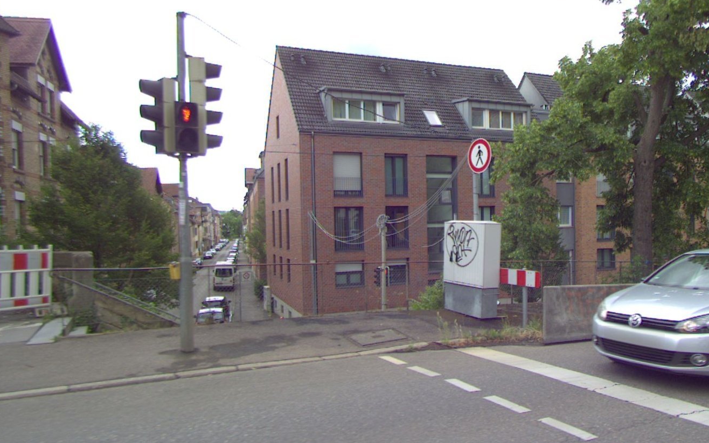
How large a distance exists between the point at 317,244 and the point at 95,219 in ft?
50.7

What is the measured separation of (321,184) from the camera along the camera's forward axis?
27.8m

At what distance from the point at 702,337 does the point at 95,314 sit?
8814 mm

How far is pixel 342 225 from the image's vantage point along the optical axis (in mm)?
32222

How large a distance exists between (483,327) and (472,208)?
76.2ft

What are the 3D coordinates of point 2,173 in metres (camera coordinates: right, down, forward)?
(-14.75, -1.94, 23.67)

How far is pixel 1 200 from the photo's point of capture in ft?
77.5

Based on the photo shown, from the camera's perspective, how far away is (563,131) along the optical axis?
15266mm

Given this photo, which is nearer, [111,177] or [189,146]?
[189,146]

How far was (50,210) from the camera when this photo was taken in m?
12.8

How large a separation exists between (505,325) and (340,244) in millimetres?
20623

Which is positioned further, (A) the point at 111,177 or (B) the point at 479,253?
(A) the point at 111,177

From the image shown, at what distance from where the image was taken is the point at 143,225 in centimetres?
1314

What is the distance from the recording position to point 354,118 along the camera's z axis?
2907 centimetres

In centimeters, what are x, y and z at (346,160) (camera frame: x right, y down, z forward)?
(-38, -314, 2844)

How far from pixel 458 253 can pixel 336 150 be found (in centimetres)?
1957

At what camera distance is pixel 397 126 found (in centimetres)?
2935

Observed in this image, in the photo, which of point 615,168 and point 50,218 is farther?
point 615,168

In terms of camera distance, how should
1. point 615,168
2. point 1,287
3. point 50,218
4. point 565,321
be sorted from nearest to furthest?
point 565,321, point 1,287, point 50,218, point 615,168

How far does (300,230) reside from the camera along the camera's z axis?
89.8 ft

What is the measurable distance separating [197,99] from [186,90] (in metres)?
0.16

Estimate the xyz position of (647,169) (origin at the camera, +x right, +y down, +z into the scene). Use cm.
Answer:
(810, -138, 1407)

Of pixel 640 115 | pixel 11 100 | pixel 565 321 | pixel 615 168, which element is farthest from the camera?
pixel 11 100
